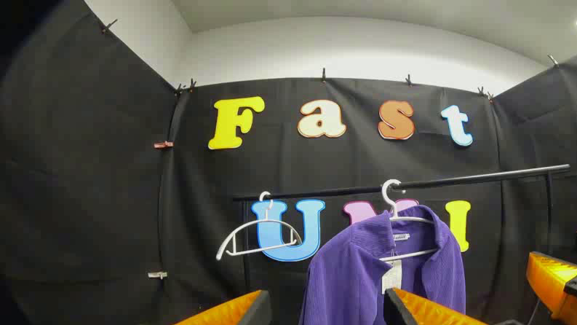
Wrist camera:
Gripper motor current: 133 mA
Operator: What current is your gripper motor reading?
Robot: 133 mA
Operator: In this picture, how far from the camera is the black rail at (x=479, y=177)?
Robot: The camera is 33.5 cm from the black rail at (x=479, y=177).
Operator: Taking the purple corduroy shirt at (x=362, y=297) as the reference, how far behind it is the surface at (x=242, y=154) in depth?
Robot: The surface at (x=242, y=154) is 74.9 cm farther back.
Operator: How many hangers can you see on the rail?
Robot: There are two hangers on the rail.
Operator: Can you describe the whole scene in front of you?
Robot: A purple garment hangs on a white hanger from a dark rail, with an empty white hanger to its left. Behind them, black cloth is pinned up as a backdrop and decorated with large colourful letters. Above the cloth, a white wall and ceiling are visible.
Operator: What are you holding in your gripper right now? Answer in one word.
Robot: Nothing
